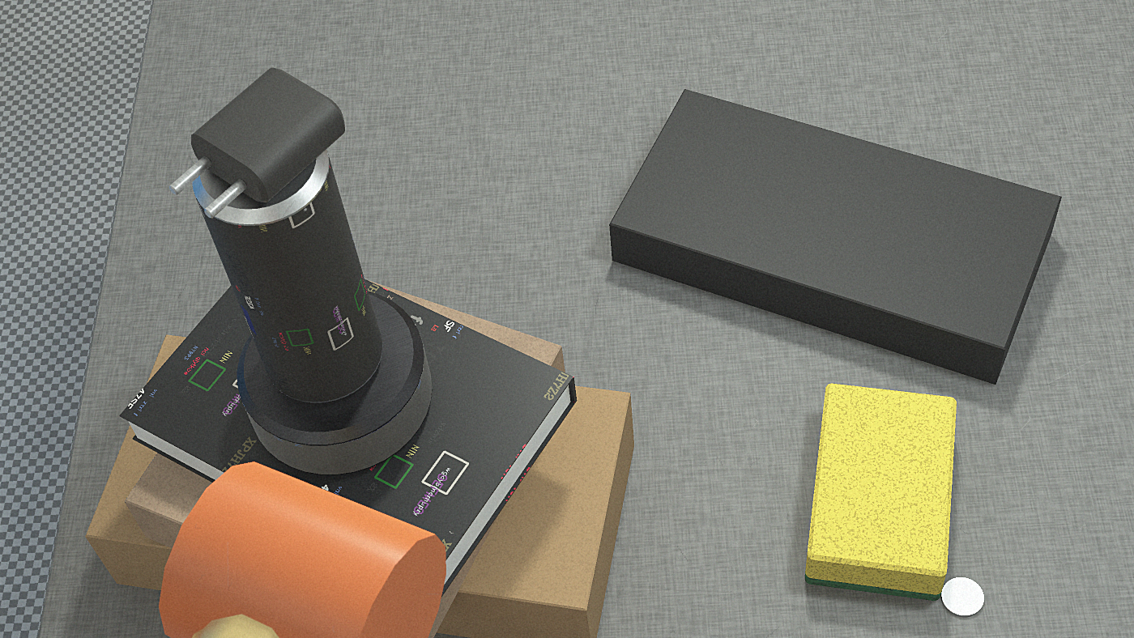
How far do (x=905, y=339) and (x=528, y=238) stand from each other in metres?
0.23

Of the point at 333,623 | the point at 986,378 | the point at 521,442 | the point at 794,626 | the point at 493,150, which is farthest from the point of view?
the point at 493,150

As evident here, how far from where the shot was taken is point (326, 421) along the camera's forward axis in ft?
2.34

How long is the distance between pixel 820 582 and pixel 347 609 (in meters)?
0.44

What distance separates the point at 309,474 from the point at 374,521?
311 millimetres

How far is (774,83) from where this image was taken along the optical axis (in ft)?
3.31

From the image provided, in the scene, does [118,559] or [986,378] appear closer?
[118,559]

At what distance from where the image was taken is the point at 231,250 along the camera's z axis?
0.63 metres

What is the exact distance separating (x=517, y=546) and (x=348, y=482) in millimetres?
93

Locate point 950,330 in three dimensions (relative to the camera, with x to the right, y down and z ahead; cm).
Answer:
(20.1, 0.6, 85.2)

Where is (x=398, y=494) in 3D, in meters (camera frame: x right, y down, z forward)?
(-0.076, 0.078, 0.729)

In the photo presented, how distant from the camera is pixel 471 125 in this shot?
100.6cm

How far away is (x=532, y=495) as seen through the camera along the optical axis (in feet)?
2.60

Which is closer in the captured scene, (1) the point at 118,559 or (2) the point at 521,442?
(2) the point at 521,442

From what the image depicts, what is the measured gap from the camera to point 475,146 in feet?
3.27

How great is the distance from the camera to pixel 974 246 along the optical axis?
0.88 m

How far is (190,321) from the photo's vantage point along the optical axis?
935mm
